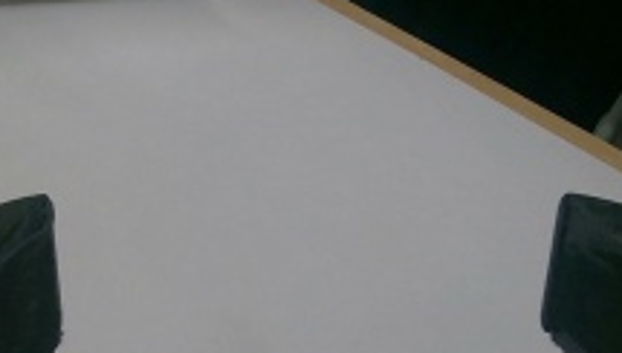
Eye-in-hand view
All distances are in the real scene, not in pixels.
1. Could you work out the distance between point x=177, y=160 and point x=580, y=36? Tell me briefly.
Close to 169.6 cm.
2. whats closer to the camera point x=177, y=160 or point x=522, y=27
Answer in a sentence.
Point x=177, y=160 sits closer.
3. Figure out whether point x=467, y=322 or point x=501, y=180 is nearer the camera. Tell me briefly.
Point x=467, y=322, I think.
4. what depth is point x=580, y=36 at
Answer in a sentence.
Point x=580, y=36 sits about 175.3 cm away.
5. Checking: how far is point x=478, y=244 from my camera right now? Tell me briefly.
30.9 cm, roughly.
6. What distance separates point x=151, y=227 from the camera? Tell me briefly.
24.3 cm, roughly.
